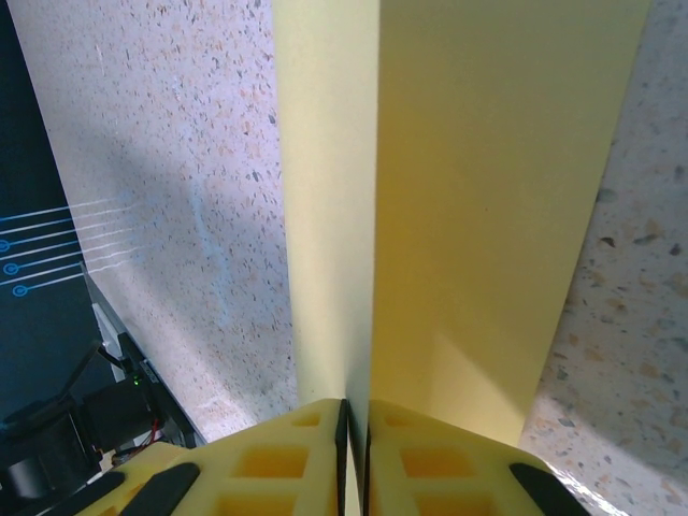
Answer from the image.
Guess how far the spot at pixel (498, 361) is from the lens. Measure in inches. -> 3.5
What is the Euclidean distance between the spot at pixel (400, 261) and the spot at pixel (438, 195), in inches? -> 0.6
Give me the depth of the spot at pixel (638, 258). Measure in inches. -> 2.8
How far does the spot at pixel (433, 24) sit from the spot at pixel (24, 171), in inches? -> 27.0
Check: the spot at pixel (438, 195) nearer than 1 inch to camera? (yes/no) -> no
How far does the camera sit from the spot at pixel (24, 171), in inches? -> 22.4
